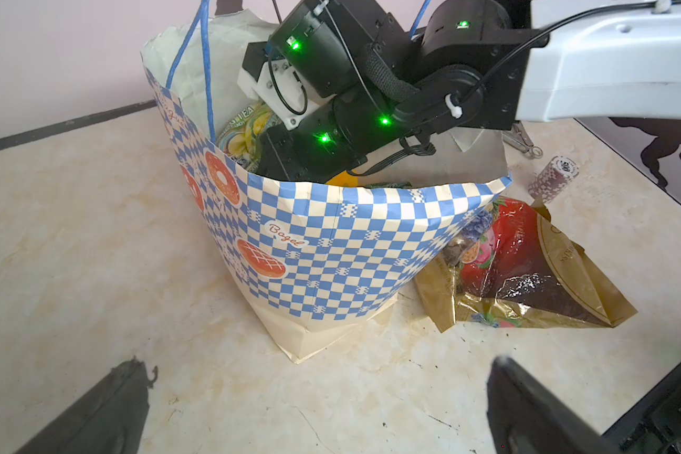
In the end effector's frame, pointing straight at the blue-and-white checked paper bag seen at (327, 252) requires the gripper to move down.
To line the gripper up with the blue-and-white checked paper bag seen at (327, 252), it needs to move 0.5 inches right.
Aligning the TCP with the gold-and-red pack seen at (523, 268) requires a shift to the right.
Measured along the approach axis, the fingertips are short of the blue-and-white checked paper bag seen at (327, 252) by 6.5 inches.
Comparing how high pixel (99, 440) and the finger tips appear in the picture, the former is lower.
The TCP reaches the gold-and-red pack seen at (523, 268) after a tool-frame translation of 10.4 inches right, 7.8 inches down and 11.1 inches forward.
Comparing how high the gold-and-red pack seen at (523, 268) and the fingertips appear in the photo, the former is higher.
